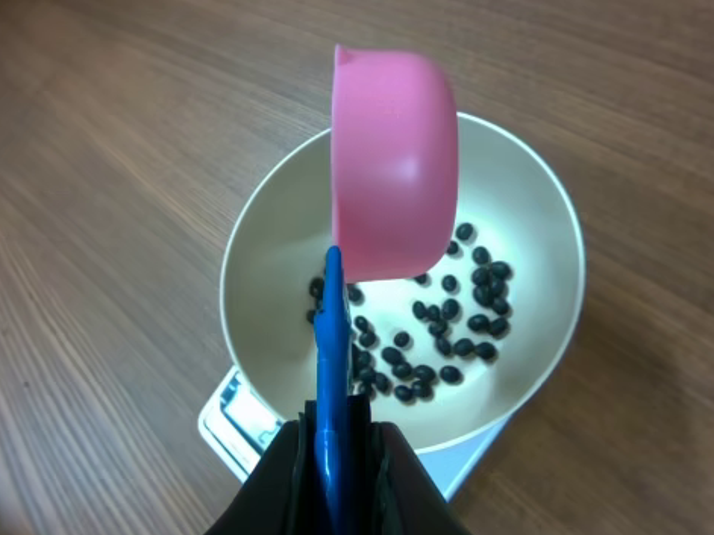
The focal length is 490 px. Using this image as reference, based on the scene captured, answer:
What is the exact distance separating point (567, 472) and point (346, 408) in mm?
228

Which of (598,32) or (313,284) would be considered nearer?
(313,284)

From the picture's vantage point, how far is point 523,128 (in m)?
0.342

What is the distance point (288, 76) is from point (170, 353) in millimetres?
255

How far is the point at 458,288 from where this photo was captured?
0.272m

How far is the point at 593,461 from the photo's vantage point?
0.854 feet

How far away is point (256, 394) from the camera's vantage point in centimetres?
22.0

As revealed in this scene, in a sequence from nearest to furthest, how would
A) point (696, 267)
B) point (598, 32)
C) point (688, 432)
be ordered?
point (688, 432) → point (696, 267) → point (598, 32)

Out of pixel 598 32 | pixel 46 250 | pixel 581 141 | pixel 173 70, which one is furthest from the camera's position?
pixel 173 70

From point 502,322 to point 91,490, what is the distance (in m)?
0.310

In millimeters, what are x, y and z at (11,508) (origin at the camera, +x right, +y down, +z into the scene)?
(-262, 183, 361)

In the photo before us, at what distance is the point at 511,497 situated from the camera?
26.6cm

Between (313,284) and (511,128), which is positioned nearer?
(313,284)

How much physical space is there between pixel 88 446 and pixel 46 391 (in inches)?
2.70

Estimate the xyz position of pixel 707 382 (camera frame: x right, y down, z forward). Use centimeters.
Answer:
(18.1, 6.0, 25.8)

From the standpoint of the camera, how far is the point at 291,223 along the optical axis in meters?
0.282

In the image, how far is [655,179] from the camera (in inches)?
11.89

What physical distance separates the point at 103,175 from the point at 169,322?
18.3cm

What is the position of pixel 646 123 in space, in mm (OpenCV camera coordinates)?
(184, -92, 316)

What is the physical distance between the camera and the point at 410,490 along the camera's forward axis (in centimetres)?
6.6

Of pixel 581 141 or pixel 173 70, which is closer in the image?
pixel 581 141

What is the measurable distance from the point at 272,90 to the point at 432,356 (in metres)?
0.287

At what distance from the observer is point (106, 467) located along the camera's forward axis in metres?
0.348
